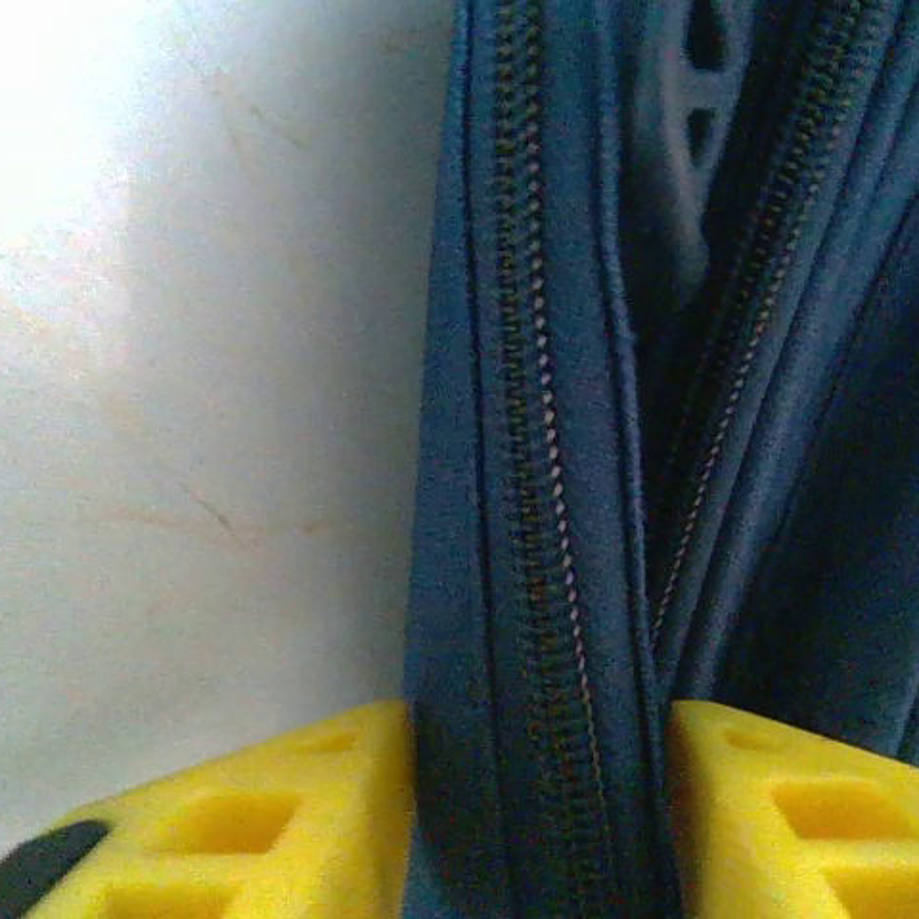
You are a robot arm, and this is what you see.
State the up/down offset of the partly zipper near [829, 75] from the gripper's pointing line in the end effector's frame. -> Up 75 millimetres.
Could you tell me how far to the left or right the bag near [780, 358] is from the fingers? -> Right 36 millimetres.
Left or right: where is the partly zipper near [829, 75] relative to the jaws? -> Right.
Distance the end effector must still advance to draw even with the partly zipper near [829, 75]? -> 43 millimetres.
From the camera, how far is the bag near [780, 358]? -> 114 millimetres.
Up or down, in the image from the gripper's camera, to point the fingers at the bag near [780, 358]? -> Up.
